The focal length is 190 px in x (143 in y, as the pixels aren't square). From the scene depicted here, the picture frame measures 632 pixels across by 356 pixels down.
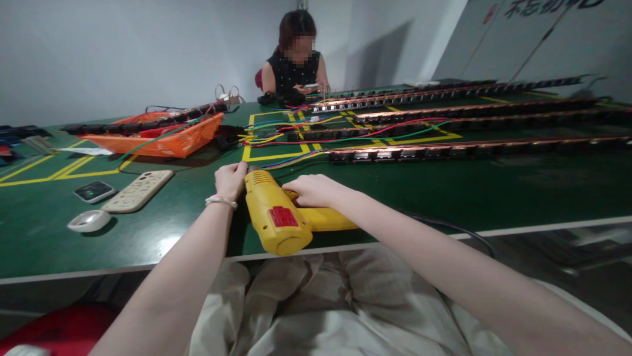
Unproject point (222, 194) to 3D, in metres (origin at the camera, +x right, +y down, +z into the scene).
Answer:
(-0.168, 0.038, 0.316)

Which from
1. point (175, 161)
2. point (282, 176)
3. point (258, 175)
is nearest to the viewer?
point (258, 175)

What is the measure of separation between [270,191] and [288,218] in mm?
85

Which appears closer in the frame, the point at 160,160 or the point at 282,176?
the point at 282,176

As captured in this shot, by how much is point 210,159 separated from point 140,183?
189mm

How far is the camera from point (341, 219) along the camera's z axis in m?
0.279

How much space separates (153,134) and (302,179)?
55.1 cm

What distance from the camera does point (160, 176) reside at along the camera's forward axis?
16.63 inches

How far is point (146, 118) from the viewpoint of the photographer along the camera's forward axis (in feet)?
2.202

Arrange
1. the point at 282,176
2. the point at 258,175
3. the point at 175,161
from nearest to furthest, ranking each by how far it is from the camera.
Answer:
the point at 258,175
the point at 282,176
the point at 175,161

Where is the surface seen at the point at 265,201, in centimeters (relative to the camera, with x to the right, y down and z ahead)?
(-7.5, 4.7, 27.3)

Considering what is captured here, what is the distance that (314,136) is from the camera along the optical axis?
1.955 ft

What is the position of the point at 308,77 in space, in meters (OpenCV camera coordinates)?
(-0.048, -0.832, 1.195)

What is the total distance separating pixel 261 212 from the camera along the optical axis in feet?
0.834

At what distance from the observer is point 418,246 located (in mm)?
217

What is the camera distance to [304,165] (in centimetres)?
47.8

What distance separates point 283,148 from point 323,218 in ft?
1.233

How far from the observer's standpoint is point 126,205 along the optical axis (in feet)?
1.088

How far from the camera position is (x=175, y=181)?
41.5 centimetres

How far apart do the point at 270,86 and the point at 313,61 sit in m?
0.321

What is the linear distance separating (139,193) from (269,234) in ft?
1.205

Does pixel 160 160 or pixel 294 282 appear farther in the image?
pixel 160 160

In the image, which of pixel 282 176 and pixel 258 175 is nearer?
pixel 258 175
